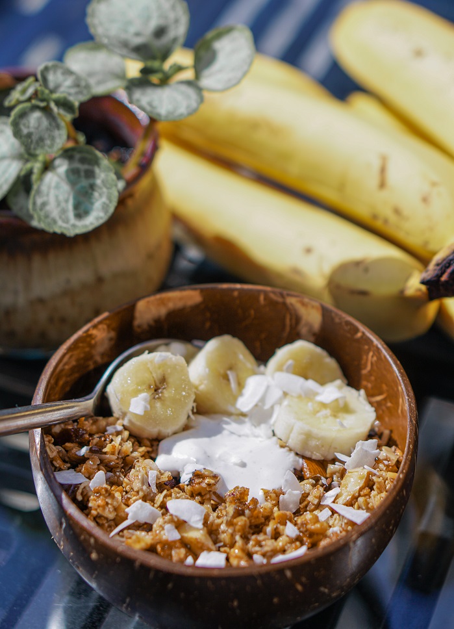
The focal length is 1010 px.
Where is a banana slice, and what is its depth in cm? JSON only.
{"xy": [325, 422], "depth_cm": 33.5}
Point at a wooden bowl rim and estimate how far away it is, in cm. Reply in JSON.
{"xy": [235, 571], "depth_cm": 27.2}
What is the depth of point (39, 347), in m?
0.383
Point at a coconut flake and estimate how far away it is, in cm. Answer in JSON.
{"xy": [351, 513], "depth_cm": 30.0}
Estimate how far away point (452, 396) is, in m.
0.390
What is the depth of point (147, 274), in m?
0.398
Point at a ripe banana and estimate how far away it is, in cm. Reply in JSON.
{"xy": [295, 244], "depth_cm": 40.8}
